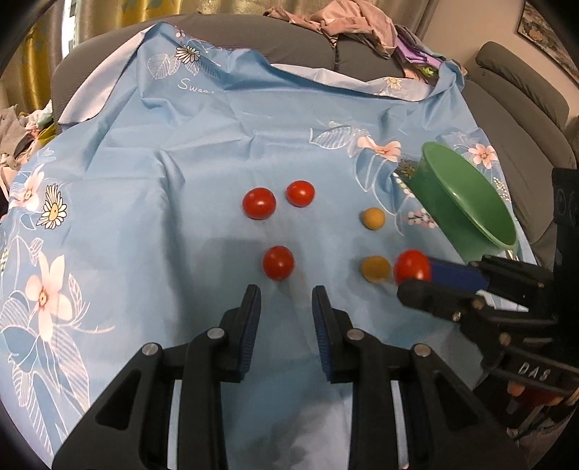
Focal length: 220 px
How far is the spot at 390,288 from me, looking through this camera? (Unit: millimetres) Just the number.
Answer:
201
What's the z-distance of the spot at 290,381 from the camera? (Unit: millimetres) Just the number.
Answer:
133
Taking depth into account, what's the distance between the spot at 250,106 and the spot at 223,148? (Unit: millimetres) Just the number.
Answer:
180
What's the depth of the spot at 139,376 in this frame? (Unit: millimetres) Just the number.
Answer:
51
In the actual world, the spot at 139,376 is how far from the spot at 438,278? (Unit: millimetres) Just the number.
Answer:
170
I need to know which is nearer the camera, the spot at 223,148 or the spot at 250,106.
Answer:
spot at 223,148
